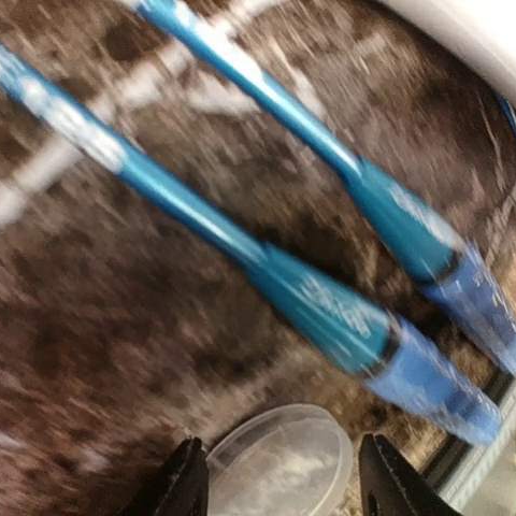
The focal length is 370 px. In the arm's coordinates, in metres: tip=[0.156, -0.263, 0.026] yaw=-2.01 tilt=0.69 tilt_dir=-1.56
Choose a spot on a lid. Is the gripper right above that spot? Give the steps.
Lid: at (283, 464)
Where the gripper would land: (253, 430)
Offset right in the picture ≈ 0.011 m
Offset up in the picture ≈ -0.020 m
Picture right, in the arm's axes = (cos(yaw), sin(yaw)) = (cos(-2.01), sin(-2.01)) = (-0.425, -0.905)
Picture up, in the arm's axes = (-sin(yaw), cos(yaw)) = (0.905, -0.425)
Move = offset right · picture right + offset up · picture up = 0.011 · (-0.425, -0.905) + (-0.020) · (0.905, -0.425) = (-0.023, -0.001) m
Goal = tip + move = (0.156, -0.263) + (-0.023, -0.001) = (0.133, -0.264) m
Length of the move = √((-0.023)² + (-0.001)²) = 0.023 m
Lined up (within 0.02 m)? 0.023 ≥ 0.02, so no
